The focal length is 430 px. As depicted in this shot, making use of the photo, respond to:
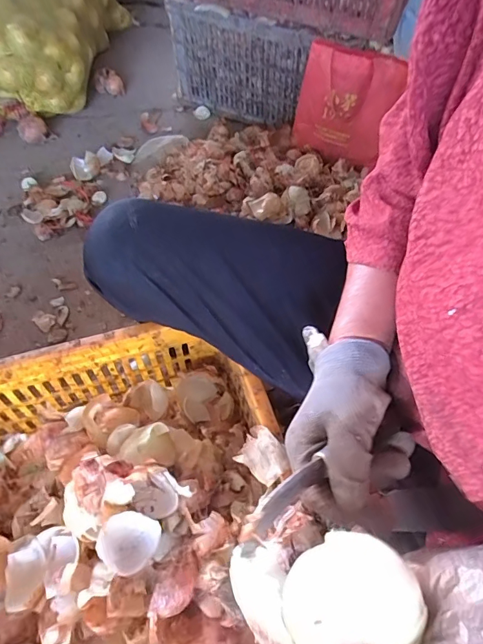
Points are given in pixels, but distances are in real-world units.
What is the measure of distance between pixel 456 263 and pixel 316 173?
794mm

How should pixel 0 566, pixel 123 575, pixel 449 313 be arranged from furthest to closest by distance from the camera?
pixel 0 566, pixel 123 575, pixel 449 313

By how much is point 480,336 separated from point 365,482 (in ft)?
0.372

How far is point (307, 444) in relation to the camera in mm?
298

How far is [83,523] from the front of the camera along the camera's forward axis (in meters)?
0.389

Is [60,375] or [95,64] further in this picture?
[95,64]

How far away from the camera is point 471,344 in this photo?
229 millimetres

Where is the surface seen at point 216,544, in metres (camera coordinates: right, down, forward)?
(-0.022, 0.195, 0.375)

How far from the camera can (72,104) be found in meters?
1.177

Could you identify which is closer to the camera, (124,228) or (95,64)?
(124,228)

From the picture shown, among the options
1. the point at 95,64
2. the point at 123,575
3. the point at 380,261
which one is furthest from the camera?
the point at 95,64

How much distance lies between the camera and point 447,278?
24.0cm

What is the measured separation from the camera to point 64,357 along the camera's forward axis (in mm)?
465

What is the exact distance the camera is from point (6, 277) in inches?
34.77

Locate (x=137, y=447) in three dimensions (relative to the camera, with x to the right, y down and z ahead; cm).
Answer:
(-10.6, 12.9, 44.2)

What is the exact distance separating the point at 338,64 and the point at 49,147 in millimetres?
834

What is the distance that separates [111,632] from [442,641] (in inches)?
10.89

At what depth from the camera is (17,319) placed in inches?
33.43

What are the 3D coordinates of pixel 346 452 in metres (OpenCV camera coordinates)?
(0.068, 0.084, 0.275)

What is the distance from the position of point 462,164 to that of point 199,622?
0.390m

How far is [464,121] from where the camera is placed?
0.226 m

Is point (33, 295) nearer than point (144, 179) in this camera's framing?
Yes

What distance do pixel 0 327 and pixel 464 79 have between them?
854 mm
